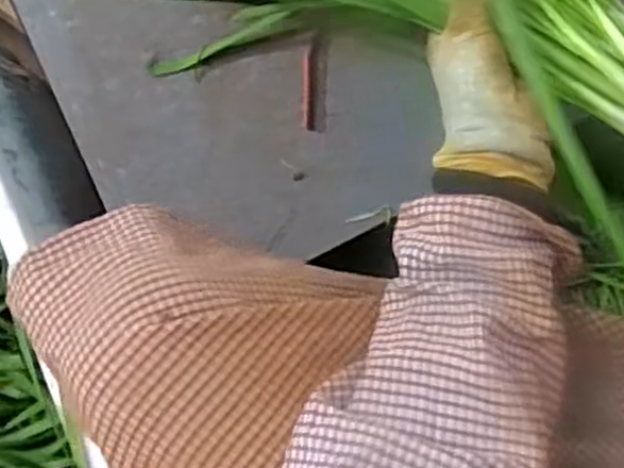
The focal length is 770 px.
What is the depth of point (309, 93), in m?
0.564
